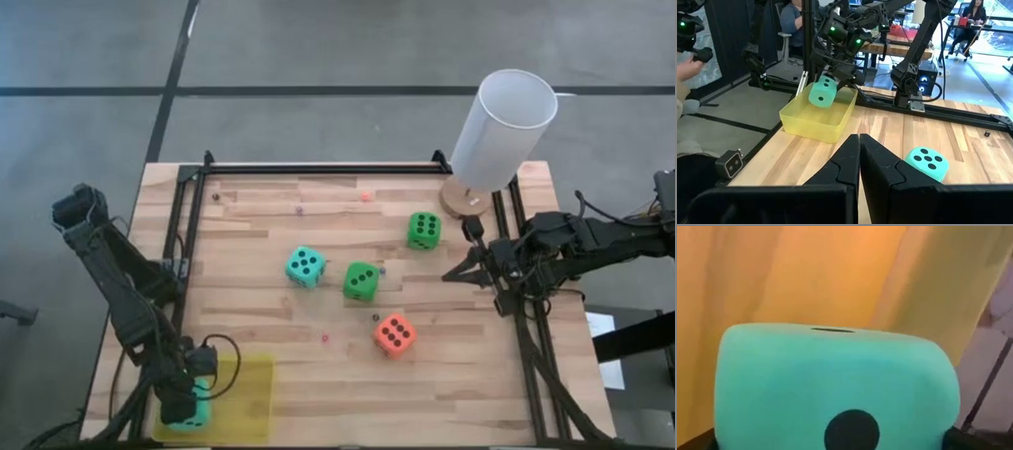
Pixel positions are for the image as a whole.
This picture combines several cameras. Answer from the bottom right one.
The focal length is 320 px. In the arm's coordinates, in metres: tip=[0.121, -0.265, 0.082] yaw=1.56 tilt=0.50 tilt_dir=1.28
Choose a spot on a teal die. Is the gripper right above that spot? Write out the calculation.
Teal die: pixel (831, 437)
Going straight down, the gripper lands at: (835, 436)
Gap right in the picture ≈ -0.010 m
Gap up in the picture ≈ 0.011 m
Picture right, in the arm's axes = (cos(yaw), sin(yaw)) = (cos(1.56), sin(1.56)) = (0.011, 1.000)
Picture up, in the arm's axes = (-sin(yaw), cos(yaw)) = (-1.000, 0.011)
Move = gap right × picture right + gap up × picture up = -0.010 × (0.011, 1.000) + 0.011 × (-1.000, 0.011) = (-0.011, -0.010) m
New position = tip + move = (0.121, -0.265) + (-0.011, -0.010) = (0.110, -0.275) m
Length of the move = √((-0.011)² + (-0.010)²) = 0.015 m
Lined up (within 0.02 m)? 0.015 < 0.02, so yes
